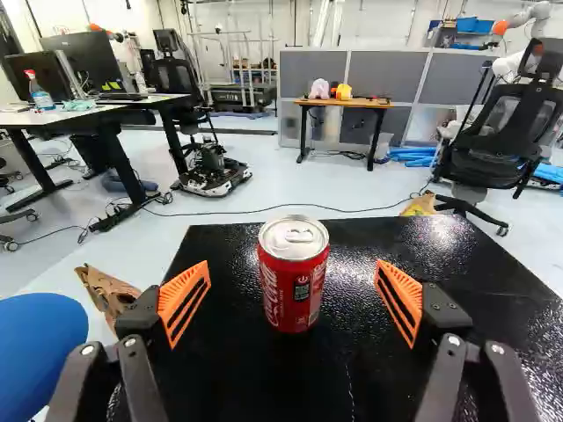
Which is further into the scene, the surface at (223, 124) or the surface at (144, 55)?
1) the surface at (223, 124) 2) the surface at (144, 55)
2
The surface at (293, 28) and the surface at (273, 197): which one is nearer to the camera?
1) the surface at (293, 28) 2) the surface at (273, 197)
2
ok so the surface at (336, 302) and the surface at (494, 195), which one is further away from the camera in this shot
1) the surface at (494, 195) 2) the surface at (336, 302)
1
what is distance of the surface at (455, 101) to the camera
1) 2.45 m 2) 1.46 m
1
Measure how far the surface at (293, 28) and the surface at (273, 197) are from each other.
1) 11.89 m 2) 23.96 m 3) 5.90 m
3
